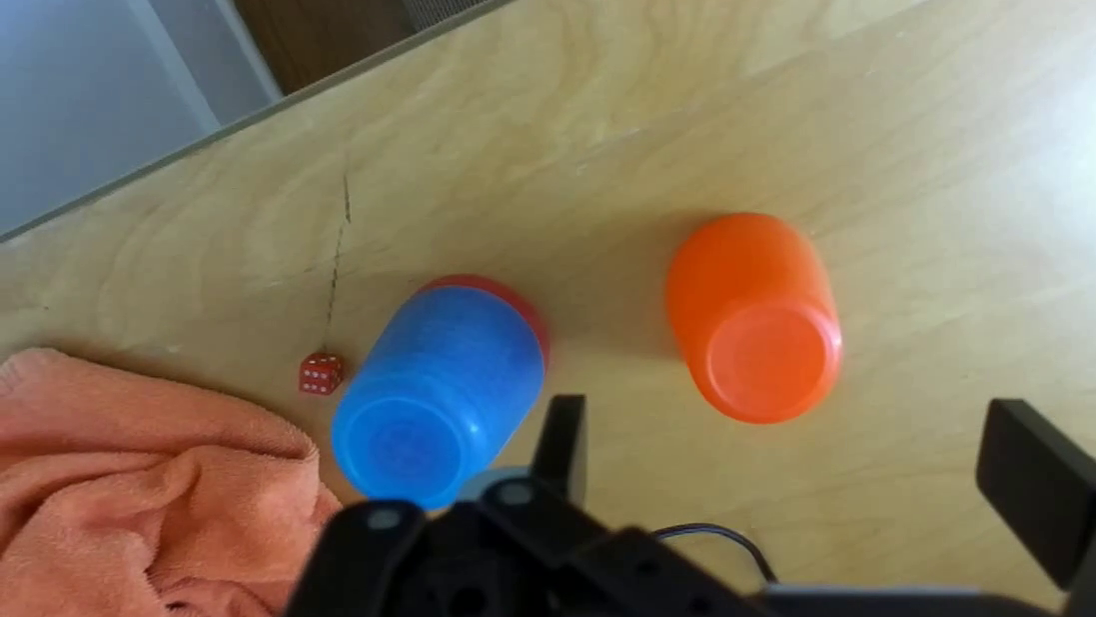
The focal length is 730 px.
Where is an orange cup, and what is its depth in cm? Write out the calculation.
Location: (747, 285)
Opposite edges: (681, 347), (829, 288)
Span in the image = sqrt((829 - 681)**2 + (347 - 288)**2) = 159 px
Actual span ~ 6.0 cm
Distance = focal length * actual span / span in the image = 730 * 6.0 / 159 = 27.5 cm
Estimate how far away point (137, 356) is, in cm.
37.0
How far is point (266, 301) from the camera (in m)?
0.358
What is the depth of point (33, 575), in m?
0.324
